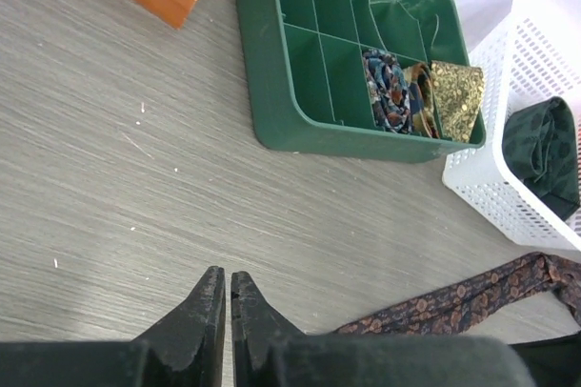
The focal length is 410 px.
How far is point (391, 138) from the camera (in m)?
0.429
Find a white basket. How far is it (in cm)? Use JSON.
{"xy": [537, 68], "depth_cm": 67.6}
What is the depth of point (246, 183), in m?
0.428
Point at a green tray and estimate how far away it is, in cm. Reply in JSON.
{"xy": [308, 36], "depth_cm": 42.7}
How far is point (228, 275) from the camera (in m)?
0.395
